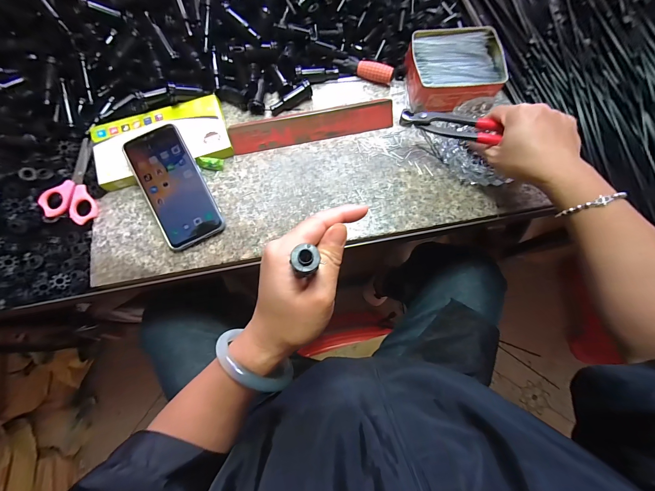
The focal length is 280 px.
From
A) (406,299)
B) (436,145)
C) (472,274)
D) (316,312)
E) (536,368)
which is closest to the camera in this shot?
(316,312)

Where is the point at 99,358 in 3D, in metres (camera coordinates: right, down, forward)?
(-0.853, 0.425, 1.036)

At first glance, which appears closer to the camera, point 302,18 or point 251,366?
point 251,366

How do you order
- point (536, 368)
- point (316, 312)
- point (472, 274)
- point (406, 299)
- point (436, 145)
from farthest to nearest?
1. point (536, 368)
2. point (406, 299)
3. point (472, 274)
4. point (436, 145)
5. point (316, 312)

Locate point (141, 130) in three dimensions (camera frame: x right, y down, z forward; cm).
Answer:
(-26.0, -16.1, 38.7)

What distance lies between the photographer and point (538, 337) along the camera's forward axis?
3.486 feet

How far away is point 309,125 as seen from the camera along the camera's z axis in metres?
0.393

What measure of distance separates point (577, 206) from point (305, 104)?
362 mm

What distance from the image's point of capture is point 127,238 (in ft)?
1.194

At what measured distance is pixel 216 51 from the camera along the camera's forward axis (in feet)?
1.313

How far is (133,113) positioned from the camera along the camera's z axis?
398 mm

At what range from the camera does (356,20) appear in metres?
0.427

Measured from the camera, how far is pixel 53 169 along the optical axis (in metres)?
0.374

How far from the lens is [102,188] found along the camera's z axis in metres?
0.370

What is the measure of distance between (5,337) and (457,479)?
4.003ft

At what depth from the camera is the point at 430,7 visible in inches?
16.48

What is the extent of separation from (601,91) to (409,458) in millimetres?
519

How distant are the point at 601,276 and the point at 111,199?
1.898ft

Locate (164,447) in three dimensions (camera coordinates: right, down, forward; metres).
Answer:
(-0.131, 0.162, 0.222)

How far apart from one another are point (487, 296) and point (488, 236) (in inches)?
27.51

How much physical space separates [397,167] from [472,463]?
333 millimetres

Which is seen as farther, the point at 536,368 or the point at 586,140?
the point at 536,368

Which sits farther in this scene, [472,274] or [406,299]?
[406,299]
